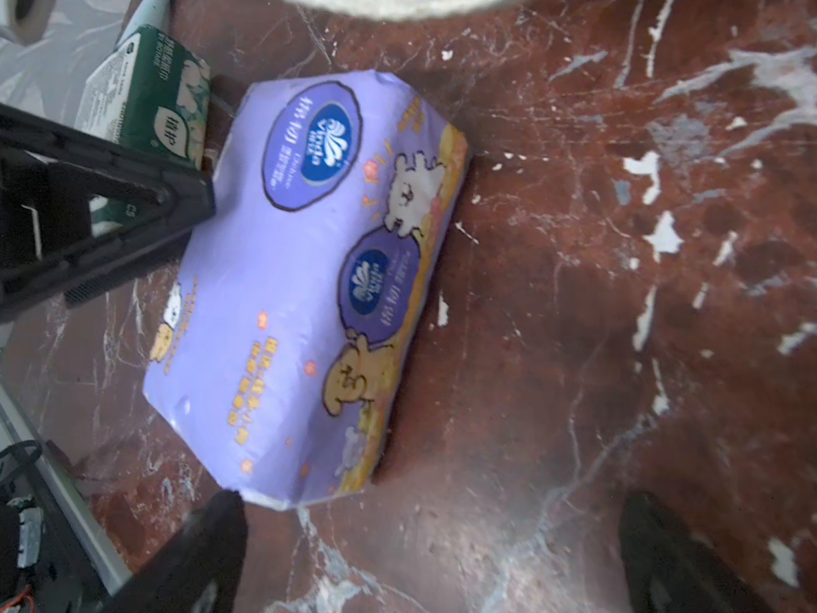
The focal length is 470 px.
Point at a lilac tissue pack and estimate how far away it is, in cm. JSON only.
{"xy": [303, 275], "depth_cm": 14.8}
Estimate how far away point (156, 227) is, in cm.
15.8
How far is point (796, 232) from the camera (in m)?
0.126
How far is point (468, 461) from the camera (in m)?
0.164
